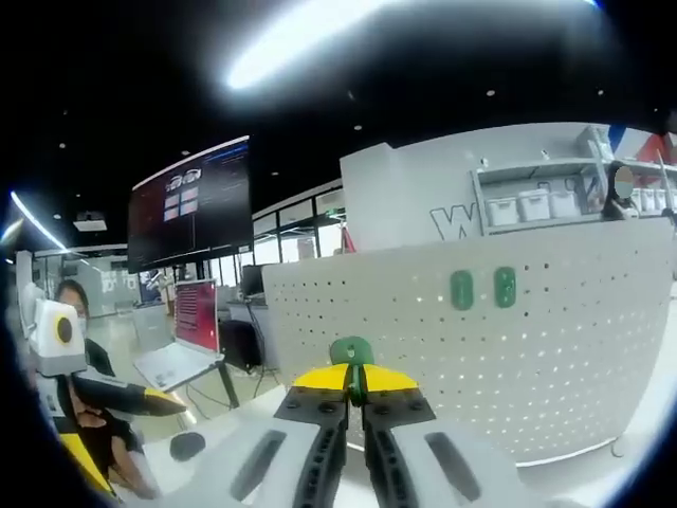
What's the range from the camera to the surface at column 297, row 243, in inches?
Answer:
roughly 177.1 in
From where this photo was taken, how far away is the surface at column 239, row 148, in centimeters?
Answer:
roughly 54.2 cm
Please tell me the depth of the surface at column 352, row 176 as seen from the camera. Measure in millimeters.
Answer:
roughly 2953 mm
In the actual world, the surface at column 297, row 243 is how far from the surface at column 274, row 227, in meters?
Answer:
roughly 0.871 m
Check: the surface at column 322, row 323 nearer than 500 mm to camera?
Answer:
yes
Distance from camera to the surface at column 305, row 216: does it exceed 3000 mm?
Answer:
yes
